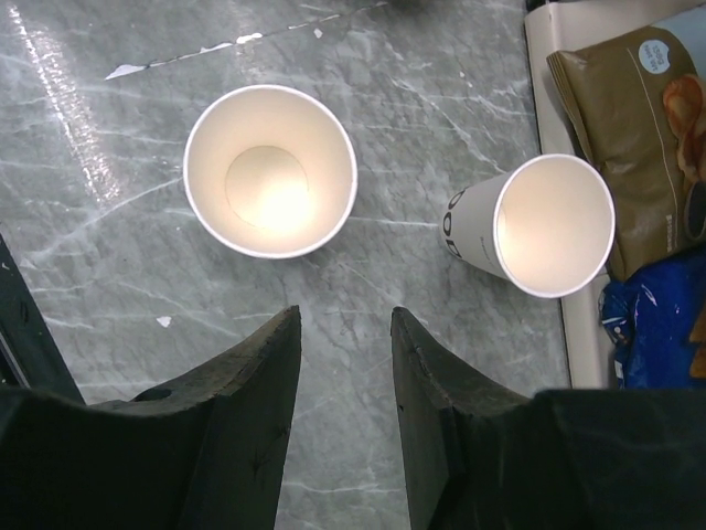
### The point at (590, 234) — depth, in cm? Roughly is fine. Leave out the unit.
29

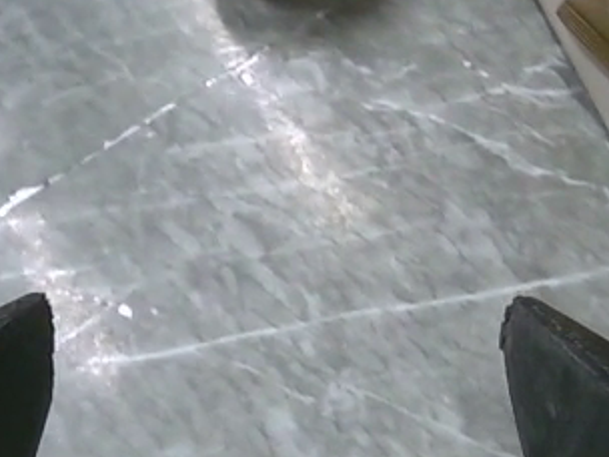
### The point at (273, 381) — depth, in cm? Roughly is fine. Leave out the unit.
41

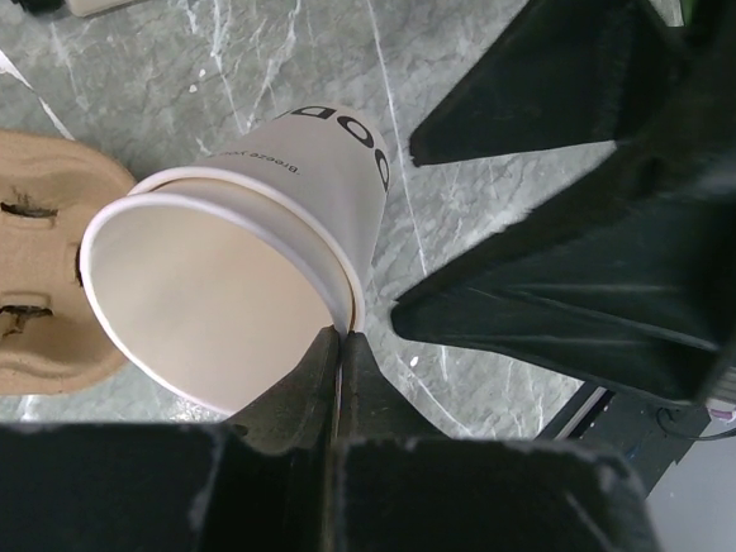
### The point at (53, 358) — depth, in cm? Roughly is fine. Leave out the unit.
21

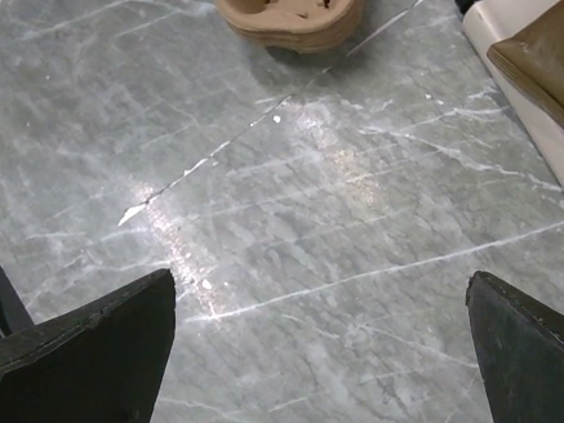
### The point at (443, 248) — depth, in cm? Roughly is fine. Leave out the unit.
37

